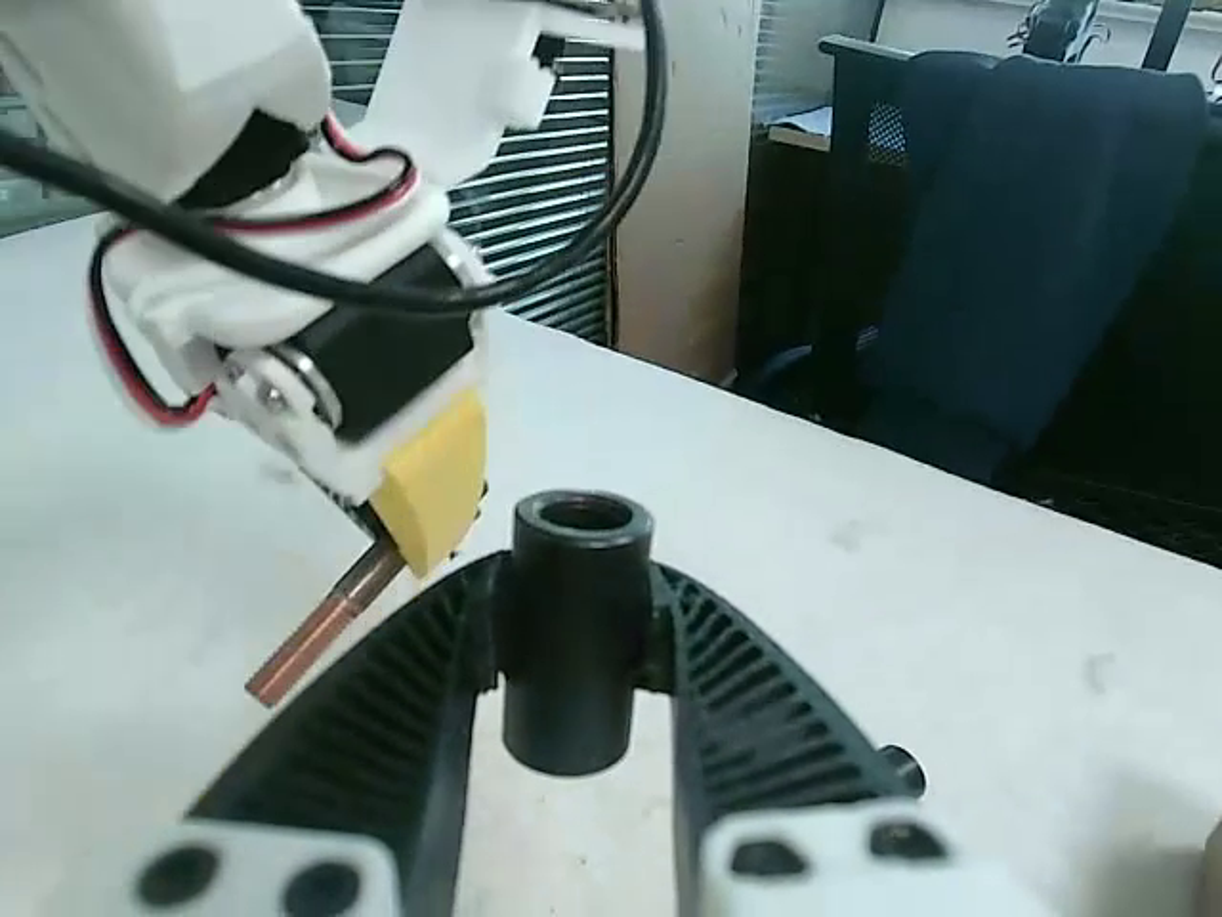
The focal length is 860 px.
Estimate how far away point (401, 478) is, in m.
0.17
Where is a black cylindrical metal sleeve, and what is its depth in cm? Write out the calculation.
Pixel: (575, 606)
Endpoints: (547, 771), (594, 493)
Size in pixels = sqrt((594 - 547)^2 + (771 - 493)^2) = 282 px
Physical size: about 4.2 cm
Distance = focal length * physical size / size in pixels = 860 * 4.2 / 282 = 12.8 cm
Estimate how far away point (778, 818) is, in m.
0.08
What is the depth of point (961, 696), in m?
0.33
